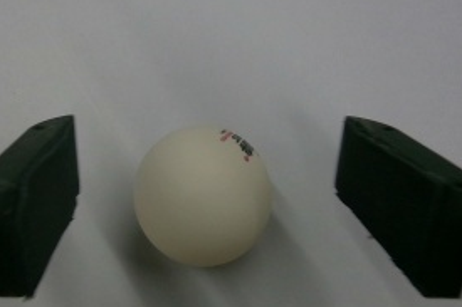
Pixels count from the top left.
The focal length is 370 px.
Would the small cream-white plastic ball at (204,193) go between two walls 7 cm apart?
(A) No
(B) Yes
B
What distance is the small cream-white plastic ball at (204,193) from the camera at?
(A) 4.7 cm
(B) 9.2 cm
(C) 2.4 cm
B
